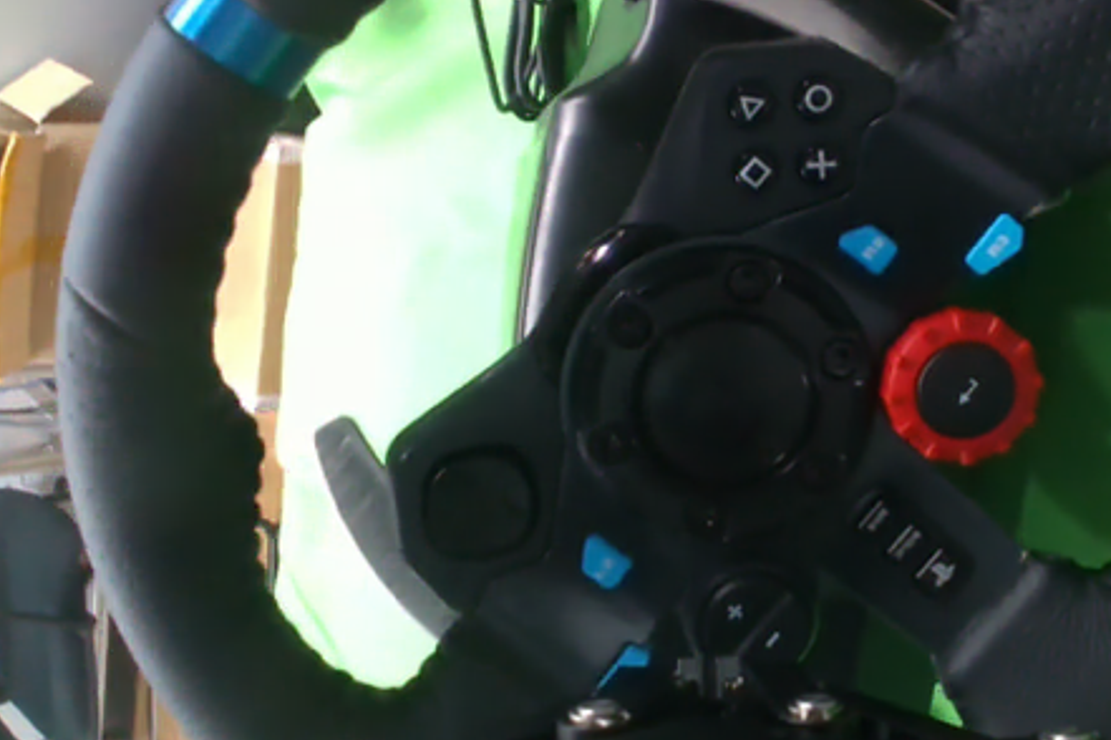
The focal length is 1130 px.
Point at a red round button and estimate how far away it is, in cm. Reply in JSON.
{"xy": [978, 401], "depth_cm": 26.0}
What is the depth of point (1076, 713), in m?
0.269
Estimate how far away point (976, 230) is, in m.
0.254
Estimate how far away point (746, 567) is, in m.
0.270
